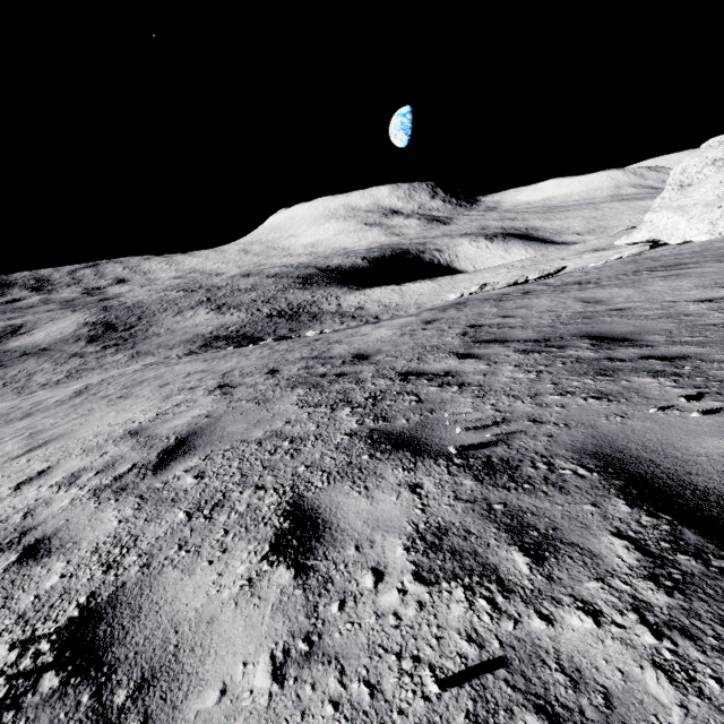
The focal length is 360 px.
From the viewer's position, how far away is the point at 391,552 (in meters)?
1.80

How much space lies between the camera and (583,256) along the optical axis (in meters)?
38.7

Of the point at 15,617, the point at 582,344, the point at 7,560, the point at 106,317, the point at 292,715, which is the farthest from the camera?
the point at 106,317

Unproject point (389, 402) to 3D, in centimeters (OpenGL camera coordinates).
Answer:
(31, -45, -408)

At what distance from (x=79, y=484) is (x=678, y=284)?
11.5m

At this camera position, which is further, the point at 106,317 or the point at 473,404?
the point at 106,317

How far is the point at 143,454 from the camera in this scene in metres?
4.02

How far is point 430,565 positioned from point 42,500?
378cm

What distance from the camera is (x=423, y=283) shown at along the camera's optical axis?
2344 inches

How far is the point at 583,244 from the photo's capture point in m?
46.6

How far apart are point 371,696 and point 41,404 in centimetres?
1643

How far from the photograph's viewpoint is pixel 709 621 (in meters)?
1.20

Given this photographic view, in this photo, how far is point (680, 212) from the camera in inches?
720

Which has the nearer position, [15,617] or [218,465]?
[15,617]

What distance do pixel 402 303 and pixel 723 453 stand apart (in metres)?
49.4

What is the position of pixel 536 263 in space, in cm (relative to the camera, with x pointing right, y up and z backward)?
(2212, 1253, -4581)

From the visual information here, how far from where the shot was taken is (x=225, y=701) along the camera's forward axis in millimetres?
1271

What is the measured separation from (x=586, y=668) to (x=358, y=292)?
2620 inches

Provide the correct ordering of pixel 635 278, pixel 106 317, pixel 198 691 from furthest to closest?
pixel 106 317 > pixel 635 278 > pixel 198 691

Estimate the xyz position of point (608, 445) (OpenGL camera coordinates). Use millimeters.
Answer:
(1586, -536, -2334)

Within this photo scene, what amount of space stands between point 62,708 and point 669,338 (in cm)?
618

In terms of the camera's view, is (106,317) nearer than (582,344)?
No

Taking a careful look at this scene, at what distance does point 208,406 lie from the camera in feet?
18.5
